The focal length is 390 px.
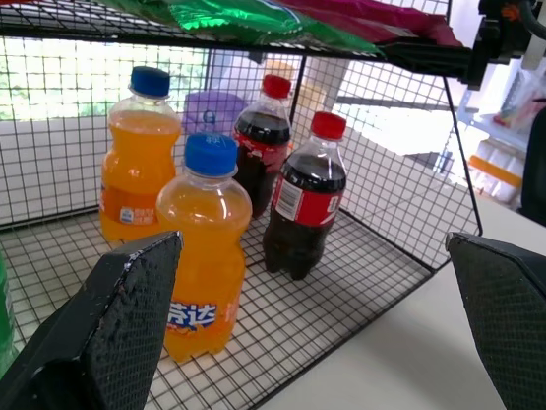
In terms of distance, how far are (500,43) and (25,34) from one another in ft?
0.838

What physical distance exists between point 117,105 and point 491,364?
295mm

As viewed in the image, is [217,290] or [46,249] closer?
[217,290]

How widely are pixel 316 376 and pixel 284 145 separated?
0.221m

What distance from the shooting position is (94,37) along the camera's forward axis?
15.2 cm

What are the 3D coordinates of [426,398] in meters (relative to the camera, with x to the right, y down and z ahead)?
(0.114, 0.144, 0.279)

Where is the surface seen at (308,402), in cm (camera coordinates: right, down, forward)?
(2.4, 13.5, 25.8)

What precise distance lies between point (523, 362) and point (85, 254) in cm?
33.6

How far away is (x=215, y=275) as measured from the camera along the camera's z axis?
232 mm

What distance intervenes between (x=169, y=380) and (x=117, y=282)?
0.216 metres

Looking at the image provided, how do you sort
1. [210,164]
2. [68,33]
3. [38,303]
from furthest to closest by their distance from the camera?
[38,303], [210,164], [68,33]

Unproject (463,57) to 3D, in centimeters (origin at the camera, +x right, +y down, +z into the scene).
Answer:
(12.4, -9.6, 24.9)

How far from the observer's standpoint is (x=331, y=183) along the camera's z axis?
0.316 metres

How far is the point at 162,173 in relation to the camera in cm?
32.1

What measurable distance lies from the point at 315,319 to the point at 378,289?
86 mm

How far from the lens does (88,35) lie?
0.491ft

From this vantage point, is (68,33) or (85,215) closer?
(68,33)

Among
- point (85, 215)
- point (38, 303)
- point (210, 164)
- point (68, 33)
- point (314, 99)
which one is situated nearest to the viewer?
point (68, 33)

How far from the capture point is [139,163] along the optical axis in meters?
0.307

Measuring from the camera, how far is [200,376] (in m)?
0.259

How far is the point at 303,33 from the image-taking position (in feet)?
0.641

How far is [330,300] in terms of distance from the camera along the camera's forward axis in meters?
0.352

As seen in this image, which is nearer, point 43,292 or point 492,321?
point 492,321
